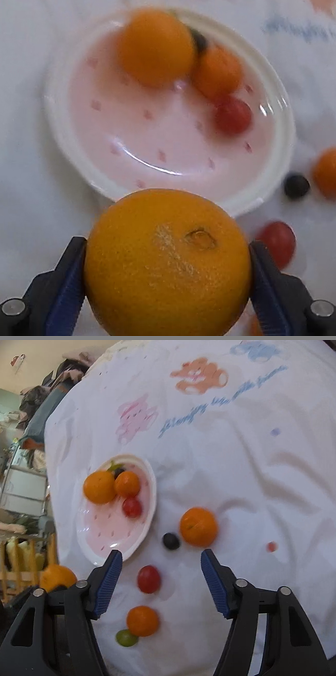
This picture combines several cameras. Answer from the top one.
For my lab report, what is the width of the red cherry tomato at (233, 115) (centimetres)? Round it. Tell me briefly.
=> The red cherry tomato at (233, 115): about 3 cm.
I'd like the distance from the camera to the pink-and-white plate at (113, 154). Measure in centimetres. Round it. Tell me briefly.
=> Maybe 23 cm.
